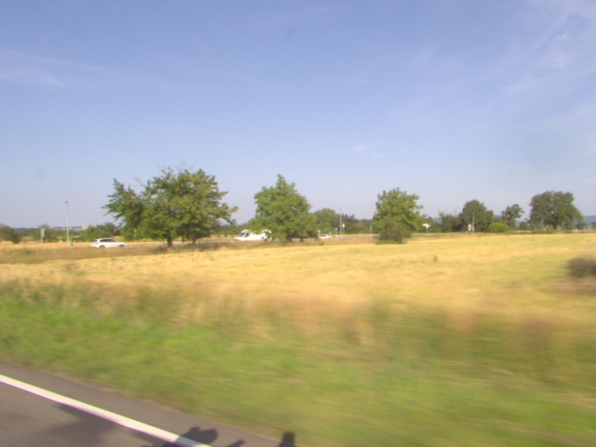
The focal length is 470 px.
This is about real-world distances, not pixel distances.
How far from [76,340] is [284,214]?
4449cm

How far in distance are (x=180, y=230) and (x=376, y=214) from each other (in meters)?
43.5

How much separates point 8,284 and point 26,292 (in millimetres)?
637

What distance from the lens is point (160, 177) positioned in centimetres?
3871

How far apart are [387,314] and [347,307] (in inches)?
27.0

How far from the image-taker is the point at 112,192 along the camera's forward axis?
135 feet

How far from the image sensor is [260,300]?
743 centimetres

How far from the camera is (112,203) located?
4010 centimetres

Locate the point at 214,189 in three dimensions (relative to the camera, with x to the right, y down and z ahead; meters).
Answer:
(-7.24, -2.86, 42.57)

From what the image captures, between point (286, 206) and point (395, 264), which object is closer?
point (395, 264)

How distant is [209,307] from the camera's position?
27.4 feet

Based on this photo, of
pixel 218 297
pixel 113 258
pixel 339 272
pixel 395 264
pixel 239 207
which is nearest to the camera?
pixel 218 297

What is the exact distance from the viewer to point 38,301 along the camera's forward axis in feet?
35.6

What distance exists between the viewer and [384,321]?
6.06 metres

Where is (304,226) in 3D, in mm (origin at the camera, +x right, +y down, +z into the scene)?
(747, 351, 52175)

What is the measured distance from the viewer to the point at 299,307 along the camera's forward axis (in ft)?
23.4

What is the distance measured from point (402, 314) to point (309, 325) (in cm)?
154

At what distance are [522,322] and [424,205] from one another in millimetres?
75430

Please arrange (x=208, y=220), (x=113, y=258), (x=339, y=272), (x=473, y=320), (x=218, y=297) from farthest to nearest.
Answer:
(x=208, y=220) > (x=113, y=258) > (x=339, y=272) > (x=218, y=297) > (x=473, y=320)

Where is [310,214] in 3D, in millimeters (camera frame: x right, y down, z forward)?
(1425, -944, 53277)

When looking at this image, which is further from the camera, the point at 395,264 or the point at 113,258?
the point at 113,258

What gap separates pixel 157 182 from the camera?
39.0m

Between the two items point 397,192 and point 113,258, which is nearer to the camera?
point 113,258
